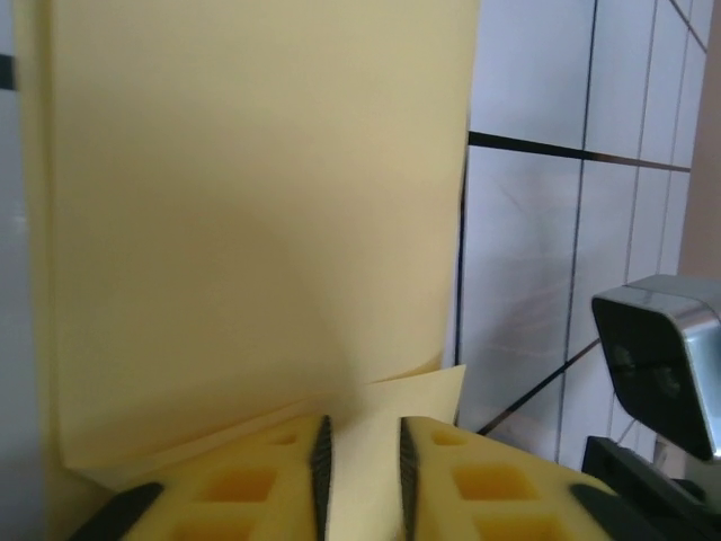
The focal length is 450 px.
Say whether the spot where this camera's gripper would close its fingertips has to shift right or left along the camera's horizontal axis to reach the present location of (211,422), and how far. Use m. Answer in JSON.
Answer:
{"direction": "left", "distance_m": 0.028}

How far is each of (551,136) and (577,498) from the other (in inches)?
5.69

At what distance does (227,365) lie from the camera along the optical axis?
8.0 cm

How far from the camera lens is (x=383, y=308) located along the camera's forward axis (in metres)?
0.110

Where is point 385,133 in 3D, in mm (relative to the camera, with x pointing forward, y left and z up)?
(102, -6, 32)

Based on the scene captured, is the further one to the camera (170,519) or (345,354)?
(345,354)

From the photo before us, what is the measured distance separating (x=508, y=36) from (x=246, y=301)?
11.7 centimetres

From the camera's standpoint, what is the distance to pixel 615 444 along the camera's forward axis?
16.1cm

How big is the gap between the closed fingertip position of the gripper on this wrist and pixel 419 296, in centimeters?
4.1

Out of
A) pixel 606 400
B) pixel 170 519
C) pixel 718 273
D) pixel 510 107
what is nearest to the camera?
pixel 170 519

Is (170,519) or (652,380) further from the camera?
(652,380)

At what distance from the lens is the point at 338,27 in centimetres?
8.8

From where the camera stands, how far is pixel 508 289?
0.160 meters

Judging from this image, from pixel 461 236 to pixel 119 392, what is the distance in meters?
0.097

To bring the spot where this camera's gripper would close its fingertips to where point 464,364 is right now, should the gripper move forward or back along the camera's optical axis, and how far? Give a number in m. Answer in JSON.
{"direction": "forward", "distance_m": 0.049}

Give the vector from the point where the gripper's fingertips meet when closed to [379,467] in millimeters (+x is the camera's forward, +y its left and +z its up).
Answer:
(24, -4, -17)

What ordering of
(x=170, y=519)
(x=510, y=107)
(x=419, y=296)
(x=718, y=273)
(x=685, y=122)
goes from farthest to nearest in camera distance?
(x=718, y=273), (x=685, y=122), (x=510, y=107), (x=419, y=296), (x=170, y=519)

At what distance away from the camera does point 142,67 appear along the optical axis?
64mm

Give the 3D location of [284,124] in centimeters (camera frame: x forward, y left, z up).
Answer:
(8.2, 1.4, 2.7)

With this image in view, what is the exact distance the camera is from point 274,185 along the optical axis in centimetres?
8.2

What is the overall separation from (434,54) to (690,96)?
364 millimetres

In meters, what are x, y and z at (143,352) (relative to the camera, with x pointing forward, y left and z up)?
(0.069, 0.033, -0.012)

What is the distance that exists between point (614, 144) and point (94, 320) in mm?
249

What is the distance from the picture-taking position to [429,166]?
116 millimetres

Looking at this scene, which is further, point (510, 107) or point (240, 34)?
point (510, 107)

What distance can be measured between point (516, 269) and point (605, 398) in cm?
17.7

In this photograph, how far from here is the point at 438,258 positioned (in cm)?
12.5
